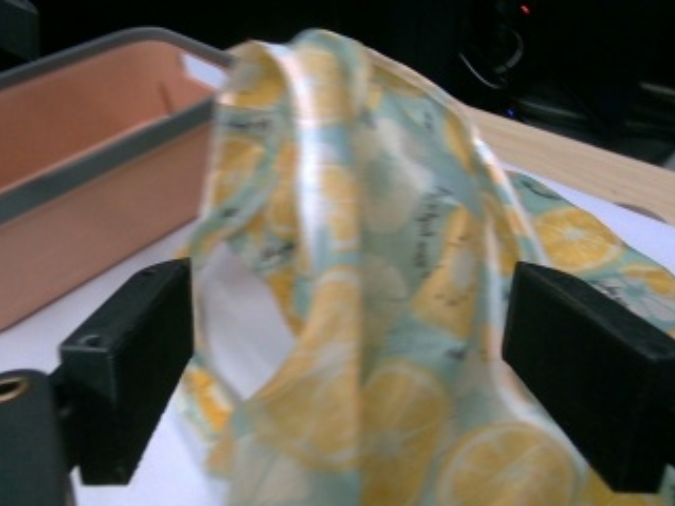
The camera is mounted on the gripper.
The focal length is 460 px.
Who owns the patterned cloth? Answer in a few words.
Can't tell from the photo.
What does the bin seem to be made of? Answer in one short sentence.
It seems to be made of plastic.
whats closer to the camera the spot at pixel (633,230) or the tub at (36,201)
tub at (36,201)
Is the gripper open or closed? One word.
Open
